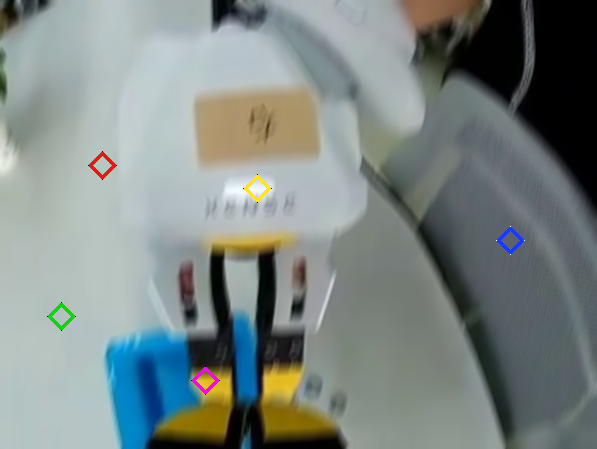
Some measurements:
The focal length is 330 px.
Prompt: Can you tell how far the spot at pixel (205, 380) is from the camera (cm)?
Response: Approx. 14.5 centimetres

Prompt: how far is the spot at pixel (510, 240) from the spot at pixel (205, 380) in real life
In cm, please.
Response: Approx. 31.8 centimetres

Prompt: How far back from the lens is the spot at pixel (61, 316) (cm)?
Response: Approx. 27.3 centimetres

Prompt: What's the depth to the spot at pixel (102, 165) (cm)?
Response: Approx. 38.5 centimetres

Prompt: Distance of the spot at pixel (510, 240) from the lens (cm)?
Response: Approx. 29.8 centimetres

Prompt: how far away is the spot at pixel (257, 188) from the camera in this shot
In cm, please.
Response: Approx. 6.5 centimetres

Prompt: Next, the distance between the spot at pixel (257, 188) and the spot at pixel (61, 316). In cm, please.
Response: Approx. 33.4 centimetres

